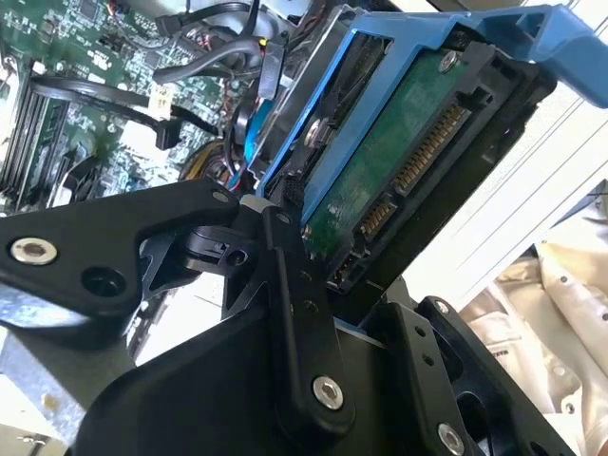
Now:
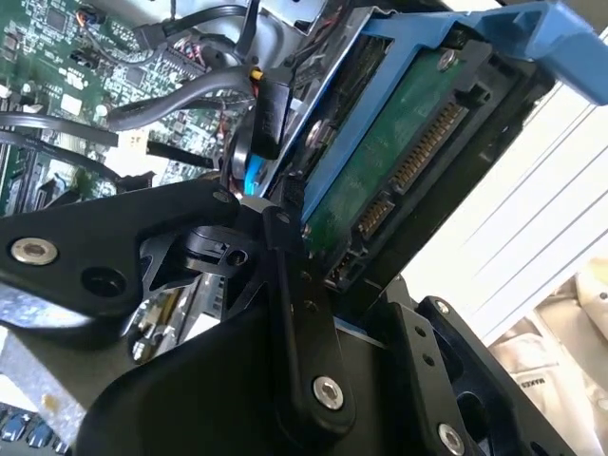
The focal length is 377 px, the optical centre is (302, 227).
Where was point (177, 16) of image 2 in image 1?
[190, 10]
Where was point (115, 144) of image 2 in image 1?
[145, 106]
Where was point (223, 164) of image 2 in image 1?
[226, 133]
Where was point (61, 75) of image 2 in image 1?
[89, 57]
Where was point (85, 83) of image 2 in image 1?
[109, 64]
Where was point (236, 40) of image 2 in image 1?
[239, 31]
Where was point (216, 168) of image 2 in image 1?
[220, 136]
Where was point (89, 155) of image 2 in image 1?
[109, 126]
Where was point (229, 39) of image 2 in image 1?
[233, 31]
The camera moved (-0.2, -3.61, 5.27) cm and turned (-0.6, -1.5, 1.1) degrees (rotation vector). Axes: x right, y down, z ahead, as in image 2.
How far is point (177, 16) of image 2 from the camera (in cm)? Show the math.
Same point in image 1: (190, 10)
Lens distortion: small
Without the rotation = (190, 10) rotated by (0.6, 1.5, -1.1) degrees = (196, 8)
Shift in x = 196 - 177 = 19 px
Pixels from centre = 196 - 302 = -106 px
Depth = (focal length · move right - pixels from centre · move ahead) / shift = (377 · (-0.2) - (-106) · 5.27) / 19 = (-75.4 - (-558.62)) / 19 = 483.22 / 19 = 25.4 cm
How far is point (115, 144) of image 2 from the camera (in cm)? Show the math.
Same point in image 1: (145, 106)
Lens distortion: small
Without the rotation = (145, 106) rotated by (0.6, 1.5, -1.1) degrees = (154, 106)
Shift in x = 154 - 115 = 39 px
Pixels from centre = 154 - 302 = -148 px
Depth = (focal length · move right - pixels from centre · move ahead) / shift = (377 · (-0.2) - (-148) · 5.27) / 39 = (-75.4 - (-779.96)) / 39 = 704.56 / 39 = 18.1 cm
